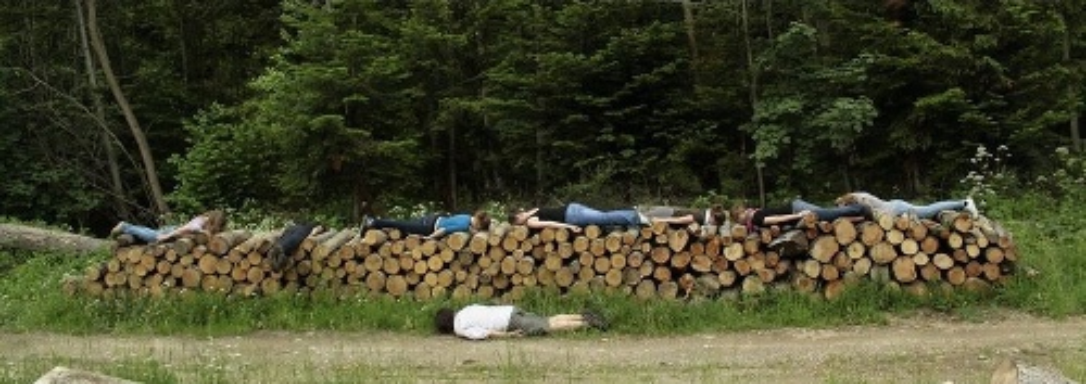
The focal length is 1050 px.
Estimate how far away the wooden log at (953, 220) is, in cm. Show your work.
Edges: (939, 214), (972, 226)
Real size ≈ 35.2 cm
Apparent size = √((972 - 939)² + (226 - 214)²) = 35 px
Depth = focal length · real size / apparent size = 1050 · 35.2 / 35 = 1056.0 cm
